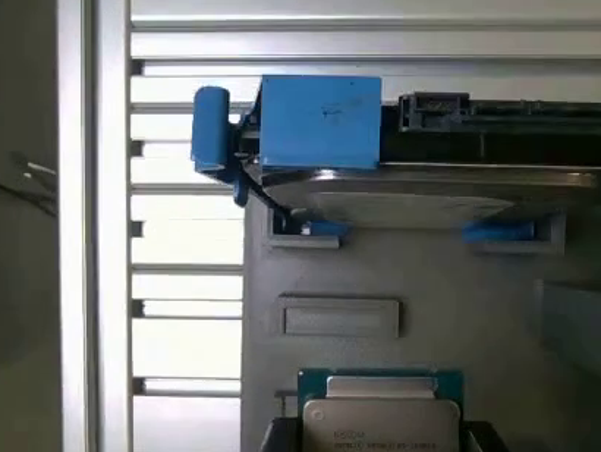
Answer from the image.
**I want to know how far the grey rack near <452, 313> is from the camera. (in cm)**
around 27.1 cm

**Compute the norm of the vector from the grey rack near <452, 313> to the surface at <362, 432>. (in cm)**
around 15.1 cm

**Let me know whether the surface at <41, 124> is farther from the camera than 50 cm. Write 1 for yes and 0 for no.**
1

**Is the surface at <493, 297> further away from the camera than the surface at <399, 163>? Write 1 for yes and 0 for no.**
1

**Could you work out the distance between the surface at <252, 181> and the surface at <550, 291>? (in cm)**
around 16.7 cm

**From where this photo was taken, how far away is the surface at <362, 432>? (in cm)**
around 13.2 cm

